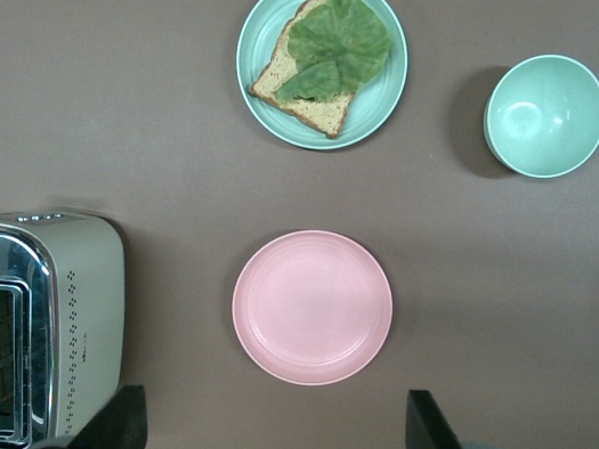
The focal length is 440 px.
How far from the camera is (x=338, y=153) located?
55.3cm

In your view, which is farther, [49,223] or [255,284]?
[255,284]

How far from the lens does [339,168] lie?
21.81 inches

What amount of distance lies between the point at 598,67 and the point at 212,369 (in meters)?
0.615

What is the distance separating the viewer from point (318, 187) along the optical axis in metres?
0.556

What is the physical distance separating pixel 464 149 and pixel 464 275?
6.24 inches

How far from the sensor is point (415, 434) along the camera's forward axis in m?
0.133

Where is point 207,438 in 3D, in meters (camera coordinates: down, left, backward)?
(0.289, 0.125, -0.582)

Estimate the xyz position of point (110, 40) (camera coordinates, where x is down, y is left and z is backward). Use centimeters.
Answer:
(-22.2, 22.8, -54.4)

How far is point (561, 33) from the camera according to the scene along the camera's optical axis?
0.539 meters

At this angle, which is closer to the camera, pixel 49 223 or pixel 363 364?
pixel 49 223

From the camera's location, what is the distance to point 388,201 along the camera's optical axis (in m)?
0.556

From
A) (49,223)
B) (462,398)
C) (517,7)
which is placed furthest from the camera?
(462,398)

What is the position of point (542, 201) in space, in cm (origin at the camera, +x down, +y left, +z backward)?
(-2.9, -30.7, -55.4)

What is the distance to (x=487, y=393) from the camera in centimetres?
57.3

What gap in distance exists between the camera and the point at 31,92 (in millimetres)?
549

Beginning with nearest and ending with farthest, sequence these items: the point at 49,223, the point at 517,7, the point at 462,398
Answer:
1. the point at 49,223
2. the point at 517,7
3. the point at 462,398

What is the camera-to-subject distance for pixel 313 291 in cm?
56.5

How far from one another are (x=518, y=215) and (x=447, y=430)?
0.499 m

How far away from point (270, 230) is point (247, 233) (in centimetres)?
3.0

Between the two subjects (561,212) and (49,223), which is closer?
(49,223)

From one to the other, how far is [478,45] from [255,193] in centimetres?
32.6

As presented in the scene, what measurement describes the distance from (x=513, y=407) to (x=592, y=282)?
0.639ft
